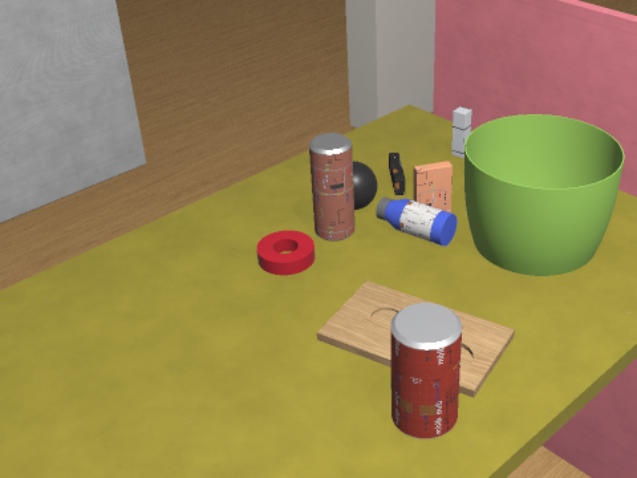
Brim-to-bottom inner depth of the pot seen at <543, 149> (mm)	129mm
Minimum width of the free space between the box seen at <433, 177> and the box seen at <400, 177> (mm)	53mm
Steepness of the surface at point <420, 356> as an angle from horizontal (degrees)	90°
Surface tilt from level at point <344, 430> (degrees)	0°
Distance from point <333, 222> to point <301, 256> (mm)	69mm
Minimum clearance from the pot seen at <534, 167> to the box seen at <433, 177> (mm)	29mm
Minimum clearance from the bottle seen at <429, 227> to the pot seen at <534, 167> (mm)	15mm
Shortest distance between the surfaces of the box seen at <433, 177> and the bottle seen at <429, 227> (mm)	5mm
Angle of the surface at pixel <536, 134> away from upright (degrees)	2°
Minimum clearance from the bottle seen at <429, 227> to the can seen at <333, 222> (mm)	29mm
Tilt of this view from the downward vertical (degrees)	56°
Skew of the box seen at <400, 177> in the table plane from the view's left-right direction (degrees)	88°
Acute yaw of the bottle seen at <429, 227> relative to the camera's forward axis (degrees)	51°
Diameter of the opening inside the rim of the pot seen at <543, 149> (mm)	188mm
